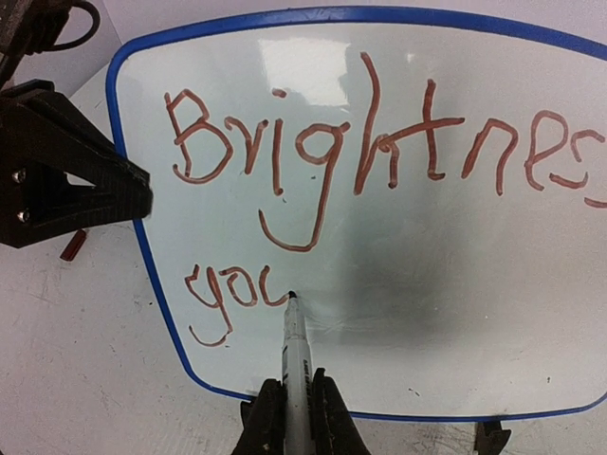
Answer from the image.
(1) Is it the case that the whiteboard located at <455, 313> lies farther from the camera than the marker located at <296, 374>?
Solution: yes
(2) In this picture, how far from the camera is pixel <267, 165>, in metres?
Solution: ~0.12 m
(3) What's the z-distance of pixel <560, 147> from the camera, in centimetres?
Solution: ~9 cm
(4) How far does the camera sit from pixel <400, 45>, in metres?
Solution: ~0.09 m
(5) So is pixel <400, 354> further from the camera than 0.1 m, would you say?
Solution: yes
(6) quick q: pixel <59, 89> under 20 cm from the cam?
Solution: no
